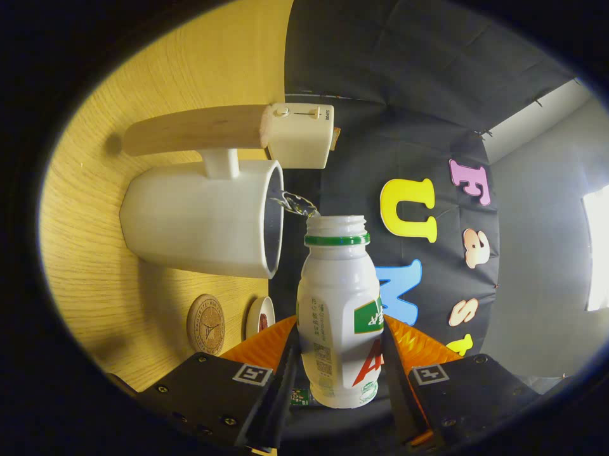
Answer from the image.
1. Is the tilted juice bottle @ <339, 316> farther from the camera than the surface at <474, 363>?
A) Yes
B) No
A
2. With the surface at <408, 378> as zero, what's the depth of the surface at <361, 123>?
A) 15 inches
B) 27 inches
B
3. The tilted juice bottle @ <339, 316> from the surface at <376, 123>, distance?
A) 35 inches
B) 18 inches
A
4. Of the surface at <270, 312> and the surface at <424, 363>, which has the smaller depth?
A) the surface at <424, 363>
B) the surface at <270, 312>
A
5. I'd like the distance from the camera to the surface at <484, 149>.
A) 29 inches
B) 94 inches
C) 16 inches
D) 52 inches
A
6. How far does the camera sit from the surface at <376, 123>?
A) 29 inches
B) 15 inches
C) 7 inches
A
